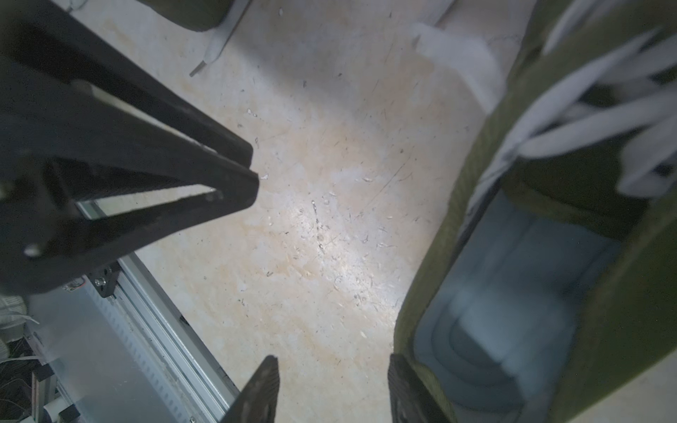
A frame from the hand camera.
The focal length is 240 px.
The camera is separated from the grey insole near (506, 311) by 13.0 cm.
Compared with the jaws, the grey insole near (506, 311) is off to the right.
